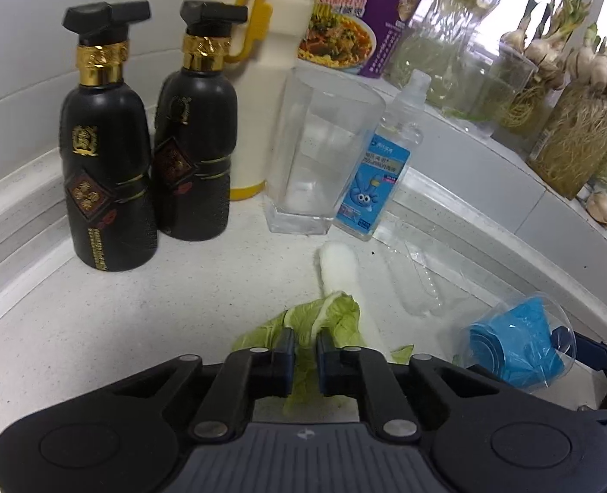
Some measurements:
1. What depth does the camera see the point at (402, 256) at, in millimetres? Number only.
259
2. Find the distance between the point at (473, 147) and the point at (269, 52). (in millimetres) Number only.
171
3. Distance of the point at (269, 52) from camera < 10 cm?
No
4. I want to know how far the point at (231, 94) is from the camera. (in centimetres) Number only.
16.0
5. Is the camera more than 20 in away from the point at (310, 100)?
No
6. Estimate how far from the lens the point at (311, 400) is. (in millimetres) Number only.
145
